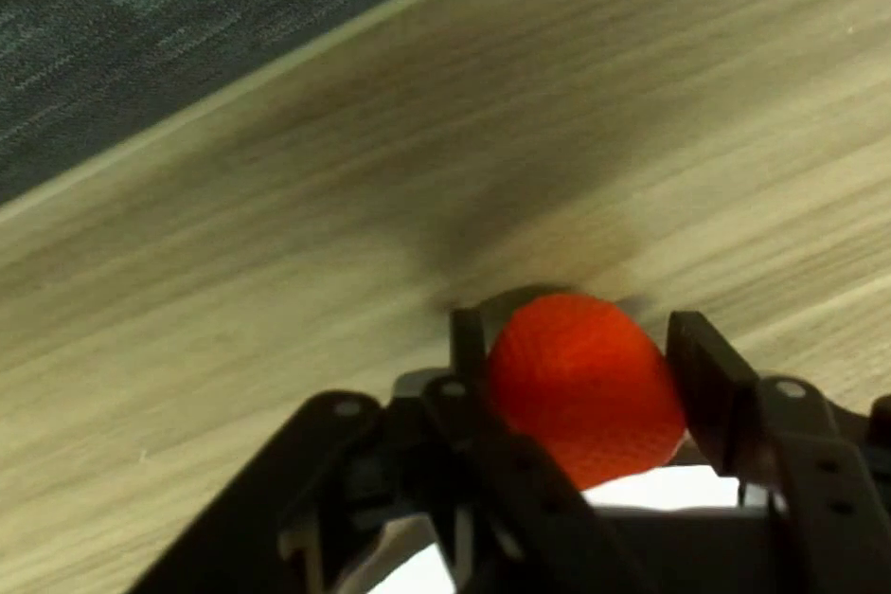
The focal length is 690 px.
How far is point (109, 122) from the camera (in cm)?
124.0
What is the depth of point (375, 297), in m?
0.18
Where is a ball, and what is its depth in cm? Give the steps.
Location: (588, 387)
Edges: (510, 317), (667, 461)
Size in the image = √((667 − 510)² + (461 − 317)²) = 213 px
Actual size ≈ 4.6 cm
Distance = focal length × actual size / size in the image = 690 × 4.6 / 213 = 14.9 cm
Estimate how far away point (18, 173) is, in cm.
126.7
